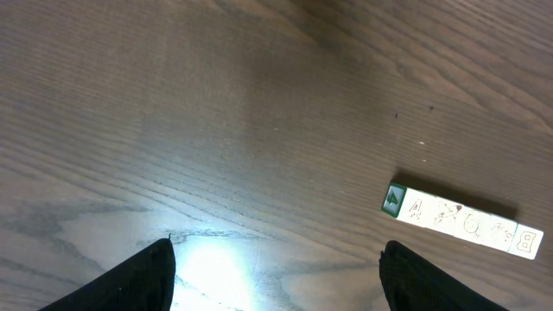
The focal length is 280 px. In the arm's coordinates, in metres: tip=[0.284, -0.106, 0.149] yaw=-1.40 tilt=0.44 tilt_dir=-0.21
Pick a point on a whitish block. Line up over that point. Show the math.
Whitish block: pixel (529, 236)
Spot straight below the gripper: (246, 184)
Offset right in the image ~ 0.267 m
Offset up in the image ~ -0.050 m
Image right, in the arm's axes = (cos(yaw), sin(yaw)) = (cos(-1.40), sin(-1.40)) = (0.170, -0.985)
Image up, in the arm's axes = (-sin(yaw), cos(yaw)) = (0.985, 0.170)
Move = offset right * image right + offset up * image up = 0.267 * (0.170, -0.985) + (-0.050) * (0.985, 0.170) = (-0.004, -0.271) m
New position = tip + move = (0.284, -0.106) + (-0.004, -0.271) = (0.280, -0.377) m
Length of the move = sqrt((-0.004)**2 + (-0.271)**2) = 0.271 m
Lined up to begin with (within 0.02 m)? 0.271 >= 0.02, so no
